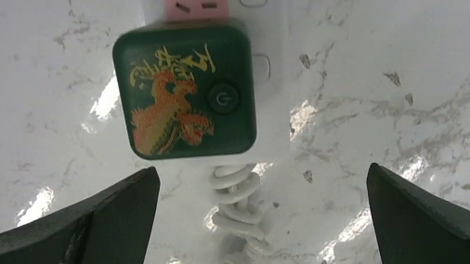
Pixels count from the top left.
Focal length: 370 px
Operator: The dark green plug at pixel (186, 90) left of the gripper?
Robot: Yep.
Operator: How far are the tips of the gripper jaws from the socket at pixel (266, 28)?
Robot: Approx. 11.2 centimeters.
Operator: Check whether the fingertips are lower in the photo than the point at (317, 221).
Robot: Nope.
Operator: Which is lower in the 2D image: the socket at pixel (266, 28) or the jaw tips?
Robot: The jaw tips.
